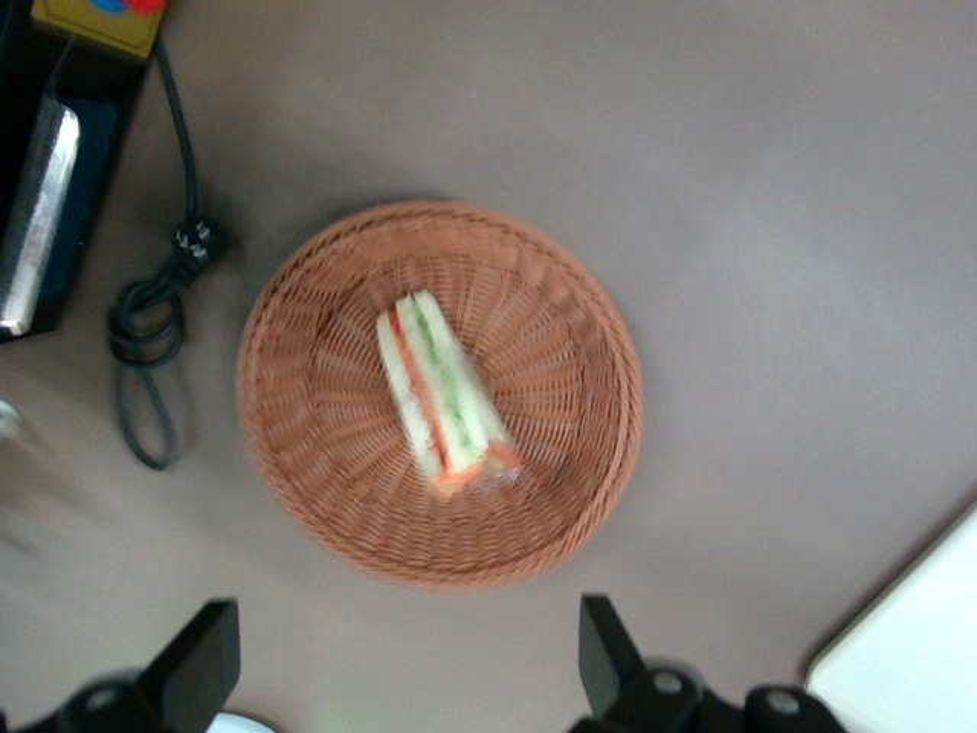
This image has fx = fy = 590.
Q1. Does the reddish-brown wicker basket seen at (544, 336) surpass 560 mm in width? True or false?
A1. False.

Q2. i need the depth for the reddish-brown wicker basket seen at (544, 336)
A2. 43.3 cm.

